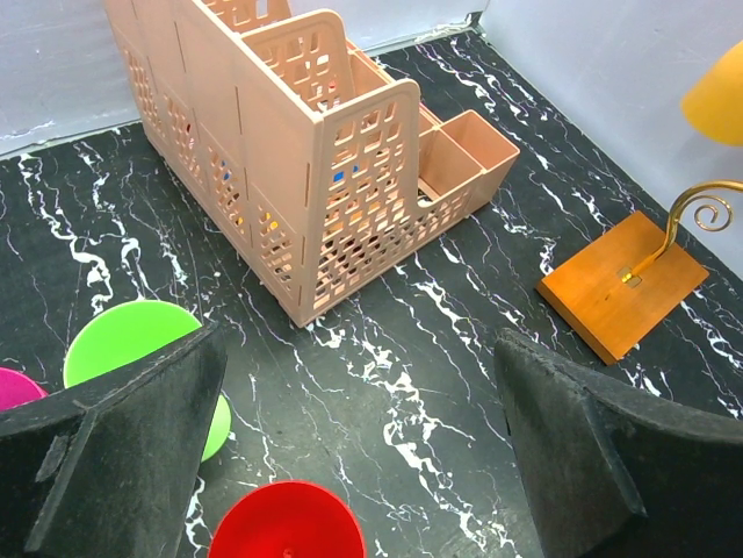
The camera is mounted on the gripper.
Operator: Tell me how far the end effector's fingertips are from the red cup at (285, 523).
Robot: 220 mm
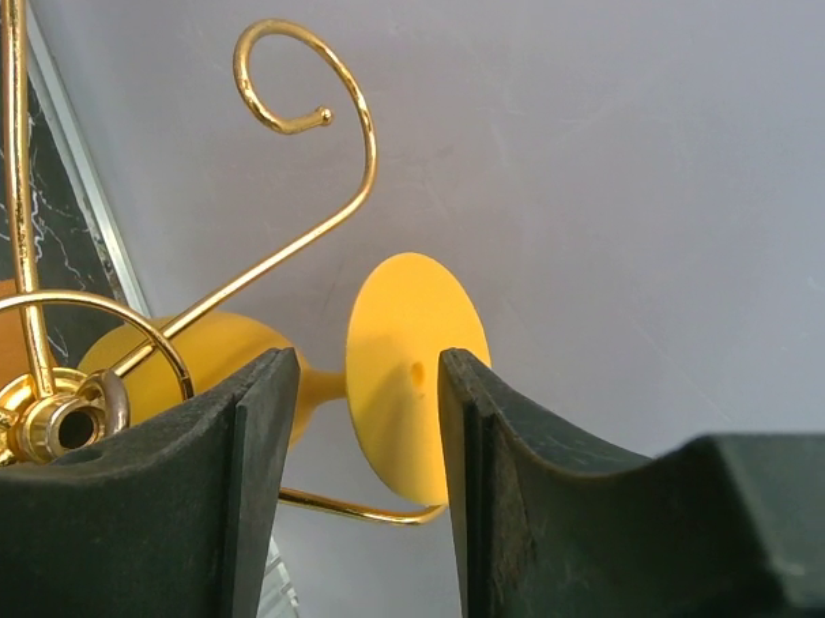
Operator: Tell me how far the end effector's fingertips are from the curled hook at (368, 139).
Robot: 71 mm
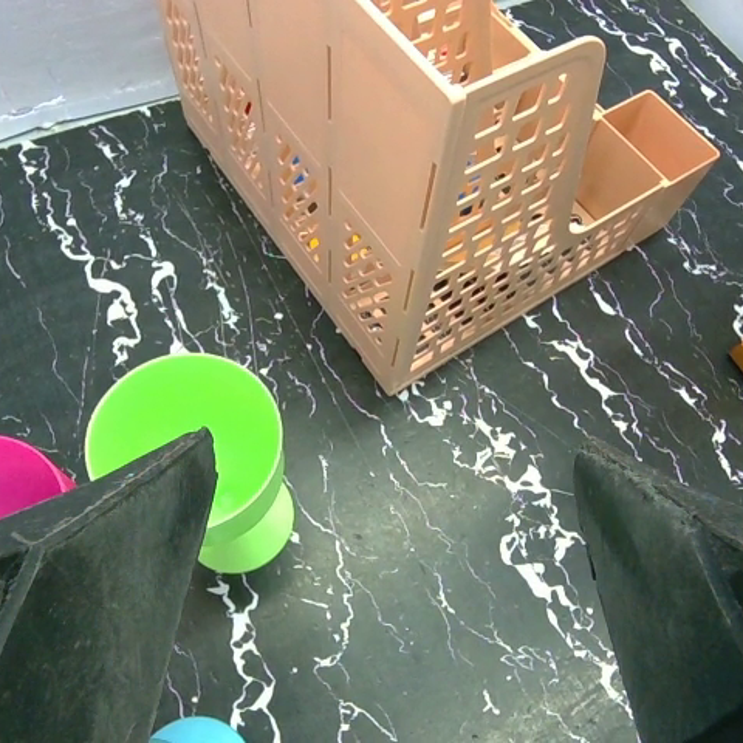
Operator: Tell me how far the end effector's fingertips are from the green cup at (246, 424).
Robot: 163 mm
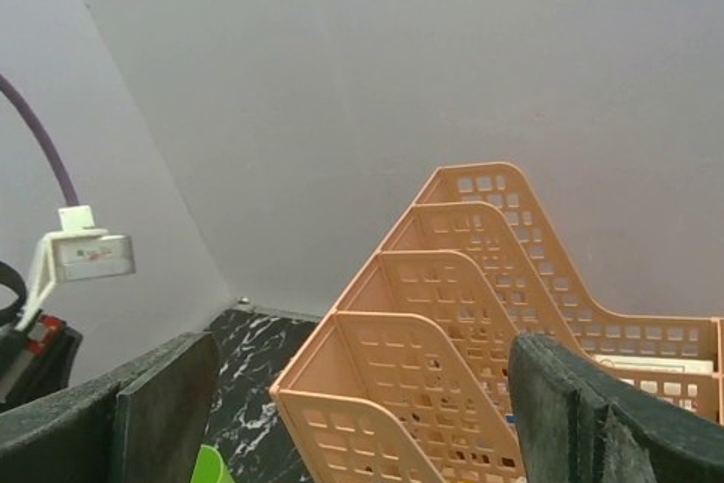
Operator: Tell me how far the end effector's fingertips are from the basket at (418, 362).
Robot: 274 mm
